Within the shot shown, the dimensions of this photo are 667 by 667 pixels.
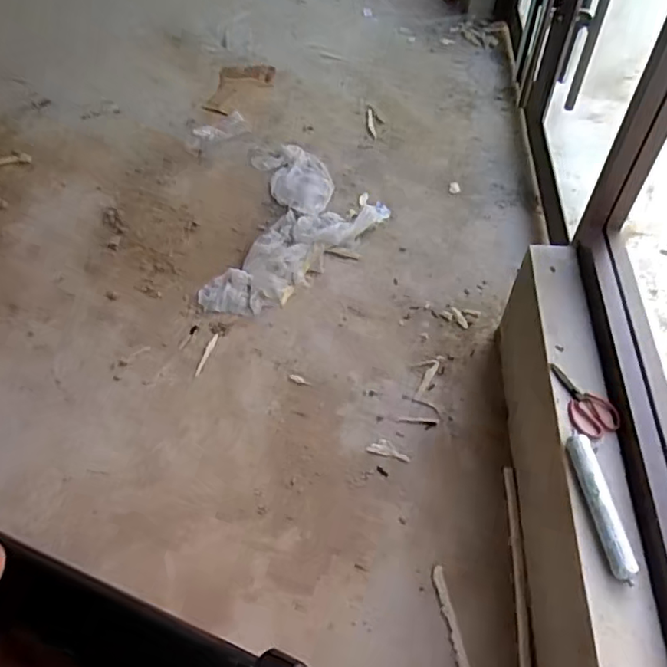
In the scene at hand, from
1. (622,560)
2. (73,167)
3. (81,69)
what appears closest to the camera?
(622,560)

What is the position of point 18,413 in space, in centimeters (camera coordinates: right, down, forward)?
(-87.5, 22.3, 164.1)

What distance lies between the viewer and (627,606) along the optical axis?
101.5cm

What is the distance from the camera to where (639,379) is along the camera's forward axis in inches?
47.50

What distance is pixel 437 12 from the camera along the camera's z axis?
8.533 feet

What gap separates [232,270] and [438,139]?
0.962m

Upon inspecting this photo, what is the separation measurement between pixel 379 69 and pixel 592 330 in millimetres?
1614

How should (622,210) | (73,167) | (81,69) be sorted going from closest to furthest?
(622,210), (73,167), (81,69)

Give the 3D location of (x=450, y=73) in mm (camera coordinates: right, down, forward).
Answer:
(477, -1058, 2408)

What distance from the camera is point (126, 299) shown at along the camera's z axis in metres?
1.874

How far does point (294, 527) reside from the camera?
149.4 cm

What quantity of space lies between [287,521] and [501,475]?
0.564 meters

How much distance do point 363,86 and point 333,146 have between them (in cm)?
37.6

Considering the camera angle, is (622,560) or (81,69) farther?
(81,69)

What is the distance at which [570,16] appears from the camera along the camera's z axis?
1836mm

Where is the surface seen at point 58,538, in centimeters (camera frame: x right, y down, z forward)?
(-68.1, 50.8, 146.2)

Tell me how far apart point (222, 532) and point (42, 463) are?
1.759ft

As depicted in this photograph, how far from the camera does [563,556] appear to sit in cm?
114.2

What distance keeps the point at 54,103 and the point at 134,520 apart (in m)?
1.663

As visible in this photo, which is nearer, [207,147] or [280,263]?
[280,263]

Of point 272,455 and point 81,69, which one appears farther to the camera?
point 81,69

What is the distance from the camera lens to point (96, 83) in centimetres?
231.6

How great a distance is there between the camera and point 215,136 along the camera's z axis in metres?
2.246
